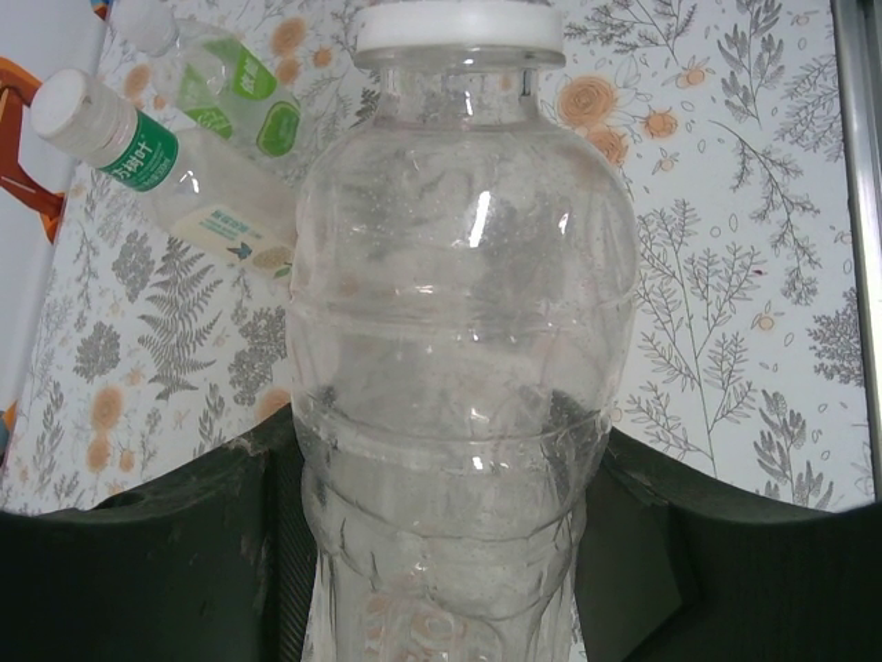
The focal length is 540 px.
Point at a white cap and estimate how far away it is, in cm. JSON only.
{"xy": [145, 24], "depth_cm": 33.9}
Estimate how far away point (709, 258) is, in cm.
32.6
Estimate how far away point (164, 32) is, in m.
0.346
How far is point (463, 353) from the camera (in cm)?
8.3
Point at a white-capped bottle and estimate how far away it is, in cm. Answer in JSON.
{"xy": [207, 75], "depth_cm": 37.8}
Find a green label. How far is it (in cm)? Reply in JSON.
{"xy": [145, 164], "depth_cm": 29.4}
